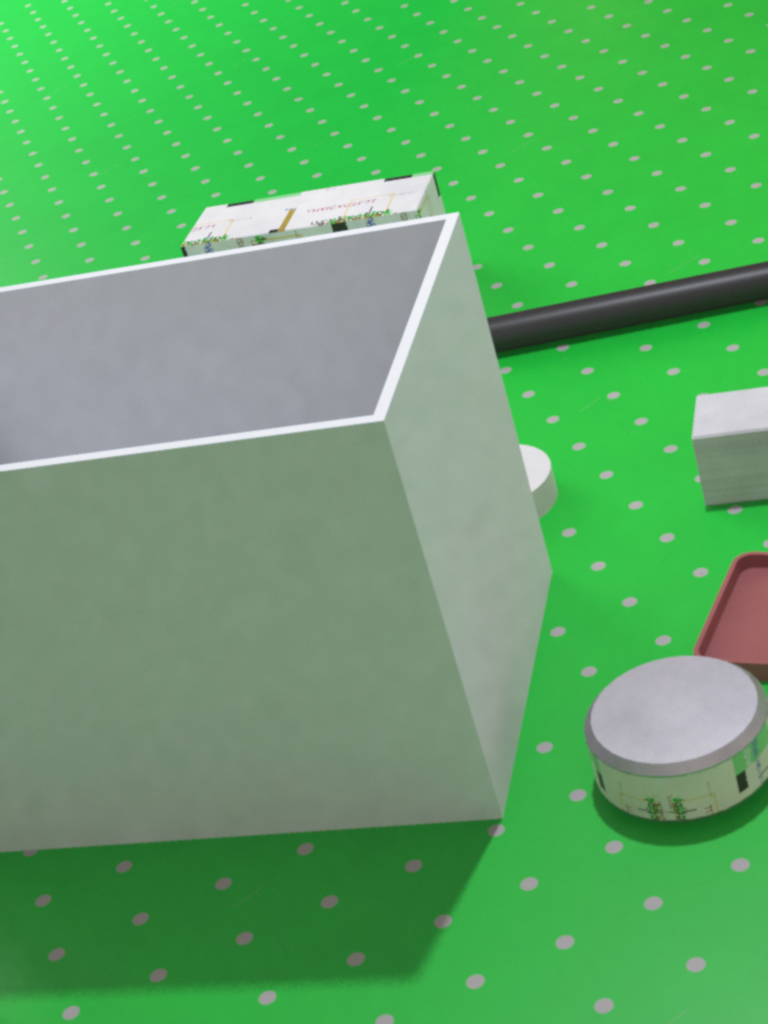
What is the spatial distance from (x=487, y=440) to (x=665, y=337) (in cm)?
34.0

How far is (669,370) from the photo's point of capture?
1.221 metres

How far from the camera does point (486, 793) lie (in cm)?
89.6

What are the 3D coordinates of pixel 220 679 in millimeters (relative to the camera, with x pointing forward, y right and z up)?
(887, -75, -77)

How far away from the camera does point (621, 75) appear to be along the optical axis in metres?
1.685

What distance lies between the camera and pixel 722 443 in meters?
1.053

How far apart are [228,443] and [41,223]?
998 millimetres

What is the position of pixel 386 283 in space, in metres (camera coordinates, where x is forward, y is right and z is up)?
(0.977, 0.001, 0.116)

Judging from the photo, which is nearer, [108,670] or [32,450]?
[108,670]

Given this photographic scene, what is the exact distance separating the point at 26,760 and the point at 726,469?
1.346 ft

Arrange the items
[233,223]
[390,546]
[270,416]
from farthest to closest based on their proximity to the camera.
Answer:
[233,223], [270,416], [390,546]

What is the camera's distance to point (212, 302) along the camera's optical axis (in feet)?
3.290

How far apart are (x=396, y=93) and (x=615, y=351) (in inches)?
24.61

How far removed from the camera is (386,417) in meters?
0.796

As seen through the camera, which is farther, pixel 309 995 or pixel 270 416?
pixel 270 416

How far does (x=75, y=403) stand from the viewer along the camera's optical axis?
105.5 centimetres

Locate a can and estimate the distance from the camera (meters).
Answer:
[679, 738], 0.863 meters

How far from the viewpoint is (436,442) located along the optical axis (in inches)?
34.07
